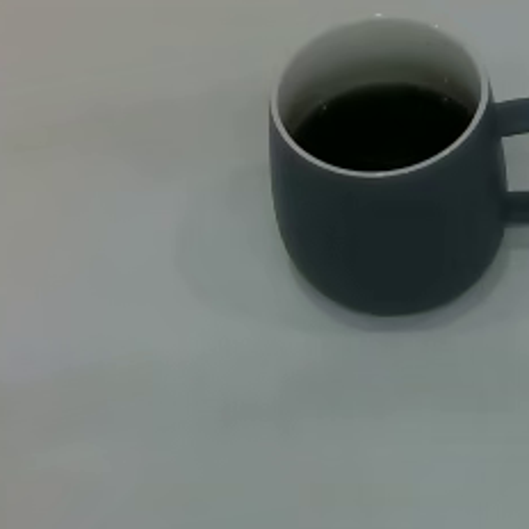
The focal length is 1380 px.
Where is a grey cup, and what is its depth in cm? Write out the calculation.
Position in the image: (395, 240)
Edges: (325, 35), (489, 265)
Size in the image = √((489 - 325)² + (265 - 35)²) = 282 px
Actual size ≈ 11.1 cm
Depth = focal length × actual size / size in the image = 1380 × 11.1 / 282 = 54.3 cm
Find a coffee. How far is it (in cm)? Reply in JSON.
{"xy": [377, 128], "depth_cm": 55.3}
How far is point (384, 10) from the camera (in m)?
0.67
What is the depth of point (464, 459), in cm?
54.4
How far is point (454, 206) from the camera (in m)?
0.52
